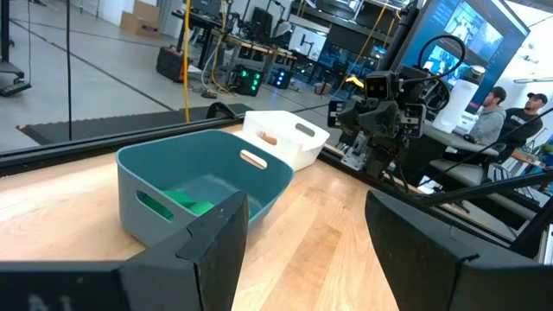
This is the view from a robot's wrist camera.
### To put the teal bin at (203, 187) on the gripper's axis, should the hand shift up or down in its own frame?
down

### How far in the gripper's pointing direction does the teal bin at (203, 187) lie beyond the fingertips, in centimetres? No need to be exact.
about 28 cm

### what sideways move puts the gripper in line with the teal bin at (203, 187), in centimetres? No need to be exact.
12 cm to the left

